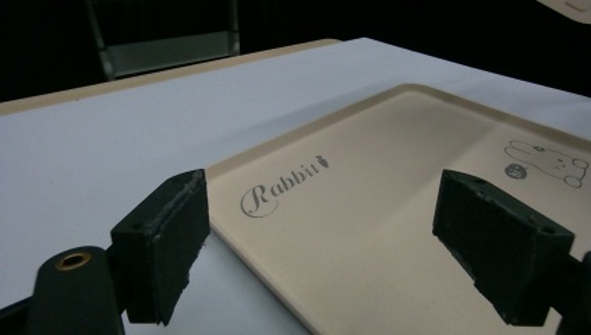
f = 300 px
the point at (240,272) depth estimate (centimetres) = 19.5
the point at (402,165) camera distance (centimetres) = 29.6
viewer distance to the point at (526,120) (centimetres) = 37.0
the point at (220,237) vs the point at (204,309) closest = point at (204,309)
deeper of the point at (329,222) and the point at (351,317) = point at (329,222)
